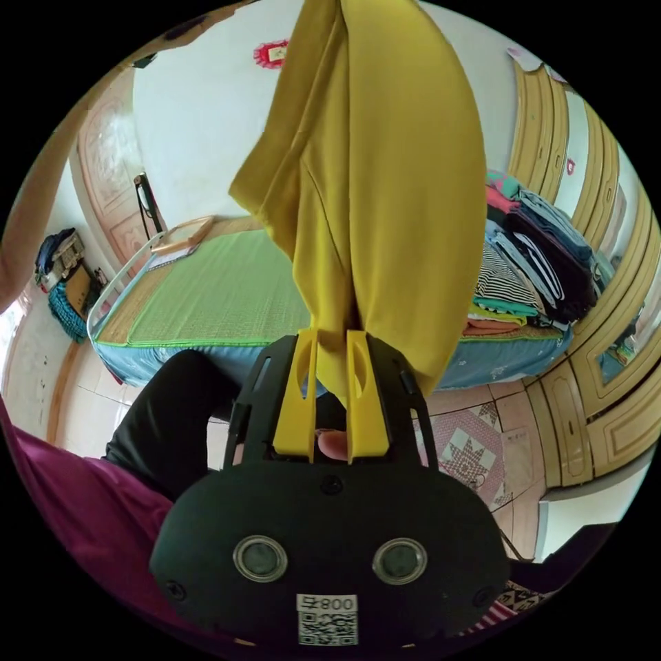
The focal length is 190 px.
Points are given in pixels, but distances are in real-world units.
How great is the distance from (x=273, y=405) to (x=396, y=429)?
48 mm

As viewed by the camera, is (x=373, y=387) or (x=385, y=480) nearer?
(x=385, y=480)

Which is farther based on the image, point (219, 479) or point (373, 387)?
point (373, 387)

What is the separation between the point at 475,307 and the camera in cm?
41.1

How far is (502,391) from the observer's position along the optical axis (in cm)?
81.9

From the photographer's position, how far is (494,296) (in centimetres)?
38.8

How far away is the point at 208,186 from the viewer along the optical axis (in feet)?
3.056

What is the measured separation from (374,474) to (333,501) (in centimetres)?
1.4

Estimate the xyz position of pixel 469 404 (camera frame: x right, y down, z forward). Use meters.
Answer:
(0.717, 0.354, 0.817)

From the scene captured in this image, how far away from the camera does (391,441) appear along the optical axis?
0.061 m

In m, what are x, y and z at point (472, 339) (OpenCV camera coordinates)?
(0.368, 0.008, 0.428)

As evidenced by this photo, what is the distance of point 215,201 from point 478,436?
2.171 meters

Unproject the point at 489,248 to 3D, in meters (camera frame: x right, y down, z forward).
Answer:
(0.603, -0.340, 0.548)

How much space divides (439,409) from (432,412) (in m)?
0.043

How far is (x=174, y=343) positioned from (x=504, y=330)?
3.339 ft

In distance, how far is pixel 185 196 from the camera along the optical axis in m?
0.947

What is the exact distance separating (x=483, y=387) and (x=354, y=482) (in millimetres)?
1186

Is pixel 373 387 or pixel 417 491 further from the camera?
pixel 373 387

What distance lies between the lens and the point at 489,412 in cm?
77.2

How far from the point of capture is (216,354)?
1.526 feet

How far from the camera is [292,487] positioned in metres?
0.043
